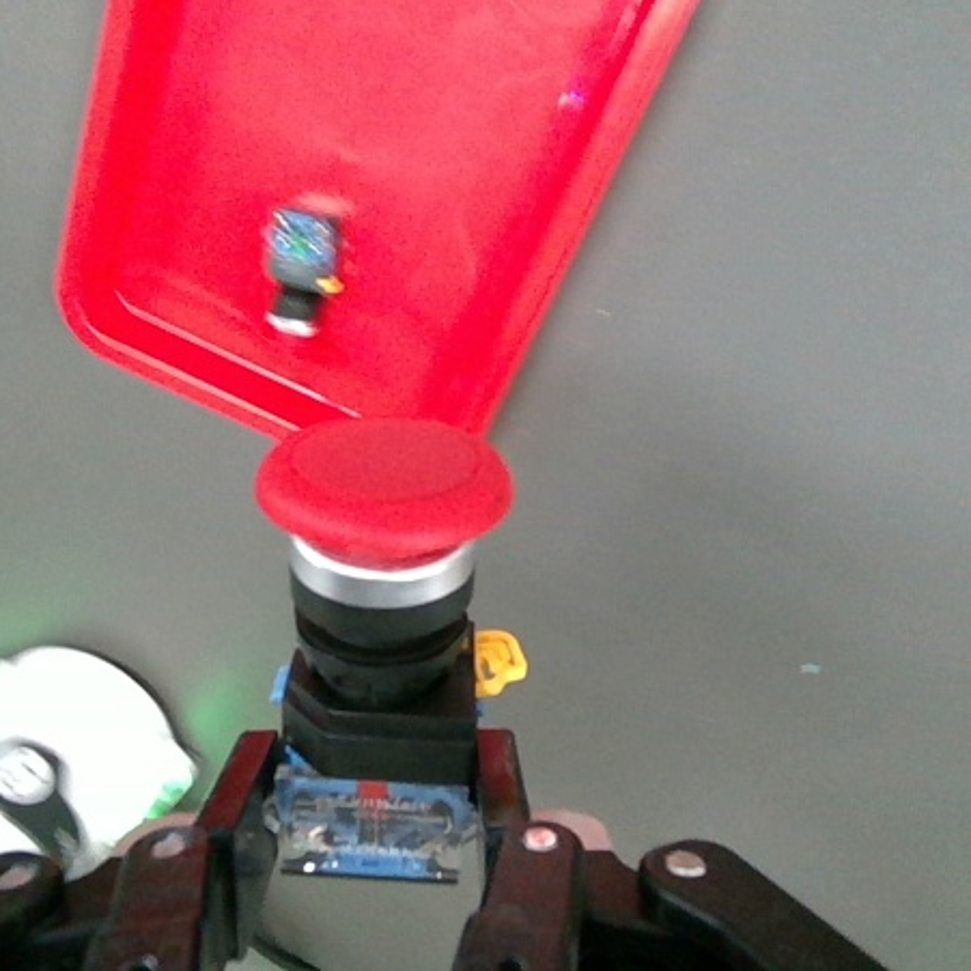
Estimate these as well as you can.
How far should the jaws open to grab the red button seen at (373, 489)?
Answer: roughly 0.036 metres
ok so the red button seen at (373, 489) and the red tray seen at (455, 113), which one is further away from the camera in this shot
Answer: I think the red tray.
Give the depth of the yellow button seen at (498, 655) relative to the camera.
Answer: It's 0.155 metres away.
